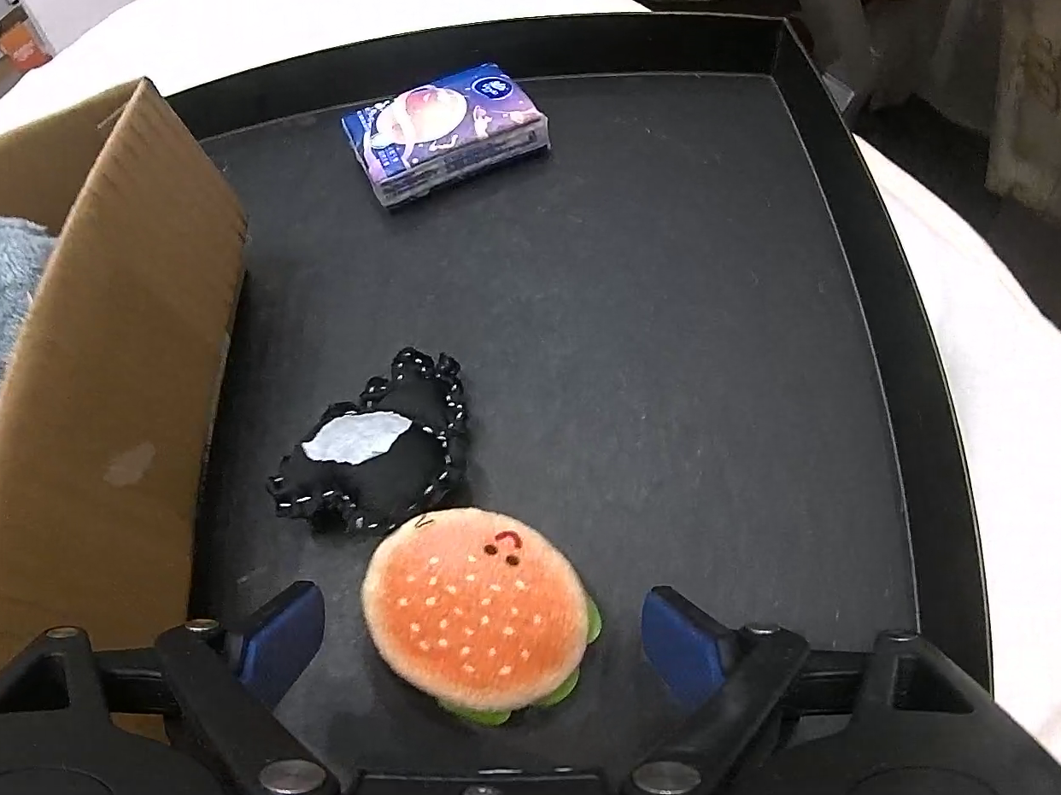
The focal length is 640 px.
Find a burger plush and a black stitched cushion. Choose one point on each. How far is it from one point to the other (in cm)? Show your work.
Burger plush: at (477, 621), depth: about 13.5 cm
Black stitched cushion: at (379, 458), depth: about 16.7 cm
Difference across the image: about 4.3 cm
Depth difference = 16.7 - 13.5 = 3.2 cm
Distance = sqrt(difference across the image^2 + depth difference^2) = sqrt(4.3^2 + 3.2^2) = 5.4 cm
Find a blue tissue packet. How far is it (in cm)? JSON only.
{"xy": [448, 134], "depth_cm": 21.6}
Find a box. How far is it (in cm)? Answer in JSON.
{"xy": [106, 356], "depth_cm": 13.5}
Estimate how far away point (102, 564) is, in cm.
12.6
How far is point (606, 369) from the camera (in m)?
0.192
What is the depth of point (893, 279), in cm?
16.5
